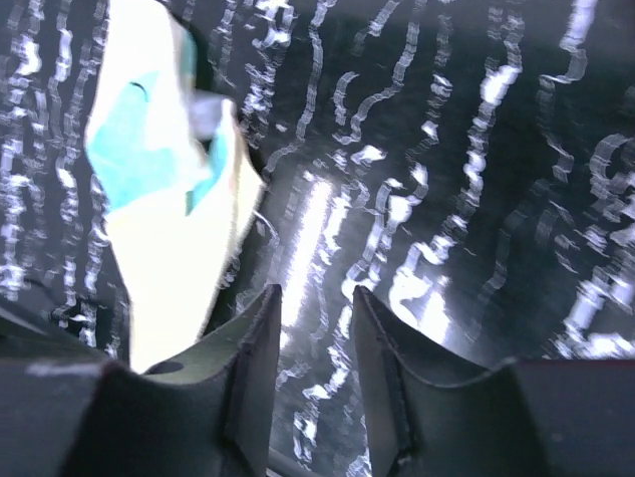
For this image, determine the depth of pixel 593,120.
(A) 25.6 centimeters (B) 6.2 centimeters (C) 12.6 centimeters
A
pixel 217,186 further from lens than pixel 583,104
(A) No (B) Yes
B
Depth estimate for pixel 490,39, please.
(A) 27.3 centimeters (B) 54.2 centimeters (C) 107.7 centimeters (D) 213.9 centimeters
A
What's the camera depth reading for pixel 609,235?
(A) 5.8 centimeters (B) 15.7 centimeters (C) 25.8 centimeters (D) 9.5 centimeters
C
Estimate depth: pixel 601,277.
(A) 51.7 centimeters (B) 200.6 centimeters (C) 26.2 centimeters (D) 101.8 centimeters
C
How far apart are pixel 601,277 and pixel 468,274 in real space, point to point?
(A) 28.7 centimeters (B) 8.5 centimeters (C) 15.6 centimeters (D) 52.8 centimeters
B
